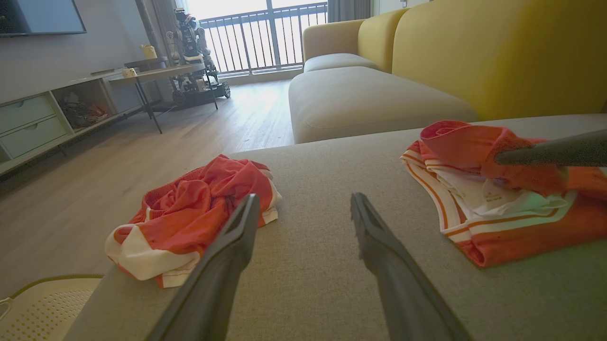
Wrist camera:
Say the depth of the yellow sofa at (474, 47). Use a full sentence.

In this image, the depth of the yellow sofa at (474, 47) is roughly 75.2 centimetres.

What is the direct line distance between the spot at (356, 27) and the yellow sofa at (474, 47)? Use a full sentence.

In the real scene, the spot at (356, 27) and the yellow sofa at (474, 47) are separated by 214.9 centimetres, point to point.

Is distance camera to the spot at (356, 27) smaller than 200 centimetres? Answer yes or no.

no

What's the additional depth of the spot at (305, 48) compared with the spot at (258, 253)? Use a full sentence.

Along the optical axis, the spot at (305, 48) is offset behind the spot at (258, 253) by 245.8 centimetres.

Give the depth of the spot at (400, 297) relative to the camera. Tell me briefly.

The spot at (400, 297) is at a depth of 6.3 centimetres.

What depth does the camera see the spot at (71, 43) at? Use a full sentence.

The spot at (71, 43) has a depth from the camera of 199.8 centimetres.

Are the camera and the spot at (145, 283) more than 10 centimetres apart? Answer yes or no.

yes

